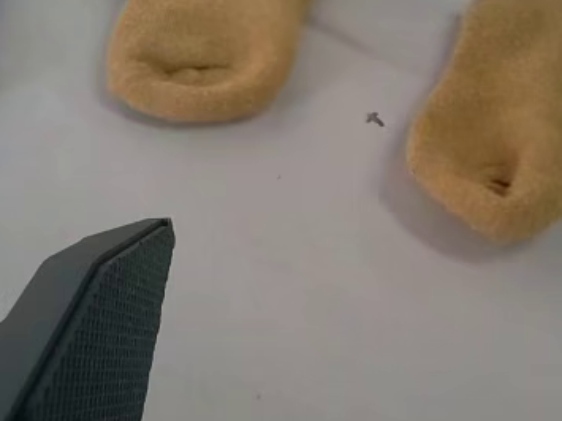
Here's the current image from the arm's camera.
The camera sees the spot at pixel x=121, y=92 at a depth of 231 mm.
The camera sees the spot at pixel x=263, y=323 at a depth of 180 mm.
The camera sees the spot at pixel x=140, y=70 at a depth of 233 mm.
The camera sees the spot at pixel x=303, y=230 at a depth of 203 mm.
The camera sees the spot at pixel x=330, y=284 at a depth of 191 mm.
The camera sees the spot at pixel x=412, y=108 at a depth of 248 mm.
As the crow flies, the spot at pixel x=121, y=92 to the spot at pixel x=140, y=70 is 11 mm.
